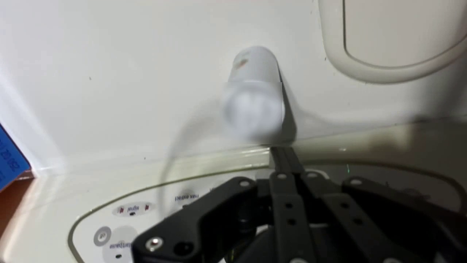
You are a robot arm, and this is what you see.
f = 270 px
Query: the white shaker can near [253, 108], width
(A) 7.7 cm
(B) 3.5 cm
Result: (B)
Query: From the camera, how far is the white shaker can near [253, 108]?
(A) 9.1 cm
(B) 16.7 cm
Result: (B)
